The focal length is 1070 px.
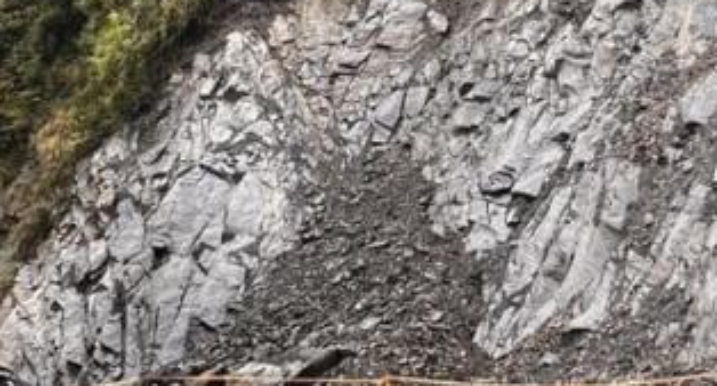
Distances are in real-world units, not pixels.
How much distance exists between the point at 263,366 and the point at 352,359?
121cm

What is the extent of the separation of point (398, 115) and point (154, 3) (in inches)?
200

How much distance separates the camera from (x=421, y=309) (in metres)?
15.2

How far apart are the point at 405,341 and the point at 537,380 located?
228cm

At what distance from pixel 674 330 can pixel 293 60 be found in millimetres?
9914

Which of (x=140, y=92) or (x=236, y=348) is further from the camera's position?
(x=140, y=92)

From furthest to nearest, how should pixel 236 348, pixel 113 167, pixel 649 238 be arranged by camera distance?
pixel 113 167 > pixel 236 348 > pixel 649 238

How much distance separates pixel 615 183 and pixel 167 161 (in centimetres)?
794

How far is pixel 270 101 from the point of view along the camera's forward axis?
1906cm

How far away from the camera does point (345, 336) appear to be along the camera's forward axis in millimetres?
15104

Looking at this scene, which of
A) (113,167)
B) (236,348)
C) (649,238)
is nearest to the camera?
(649,238)

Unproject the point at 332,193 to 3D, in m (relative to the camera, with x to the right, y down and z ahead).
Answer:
(-0.41, 0.00, 17.89)

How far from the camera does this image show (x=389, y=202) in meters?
17.4

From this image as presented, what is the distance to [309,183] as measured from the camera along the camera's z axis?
59.2 ft

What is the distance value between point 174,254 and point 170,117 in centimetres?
291

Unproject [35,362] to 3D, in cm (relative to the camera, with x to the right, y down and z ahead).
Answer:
(-501, 265, 1745)

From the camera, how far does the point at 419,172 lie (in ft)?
57.9

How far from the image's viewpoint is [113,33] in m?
20.0

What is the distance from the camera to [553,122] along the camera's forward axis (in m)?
16.2

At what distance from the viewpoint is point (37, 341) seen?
1767cm

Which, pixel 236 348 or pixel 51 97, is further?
pixel 51 97

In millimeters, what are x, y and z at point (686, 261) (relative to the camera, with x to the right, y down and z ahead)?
(3977, 836, 12585)
